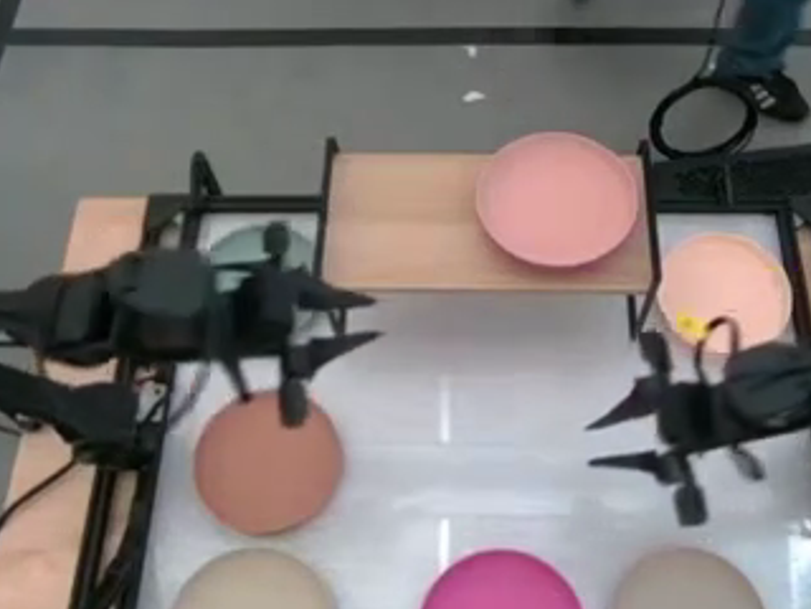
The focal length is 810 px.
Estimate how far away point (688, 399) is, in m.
0.678
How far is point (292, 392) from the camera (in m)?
0.683
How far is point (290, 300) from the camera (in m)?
0.658
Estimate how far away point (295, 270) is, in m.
0.730
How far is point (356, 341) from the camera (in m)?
0.733
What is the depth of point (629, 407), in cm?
75.4
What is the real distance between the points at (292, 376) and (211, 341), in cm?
7.5
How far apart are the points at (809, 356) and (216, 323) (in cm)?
48.3
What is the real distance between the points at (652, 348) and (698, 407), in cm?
8.0
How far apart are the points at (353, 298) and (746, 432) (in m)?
0.371
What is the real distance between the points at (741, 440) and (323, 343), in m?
0.380
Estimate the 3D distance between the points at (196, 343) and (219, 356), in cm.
2.4
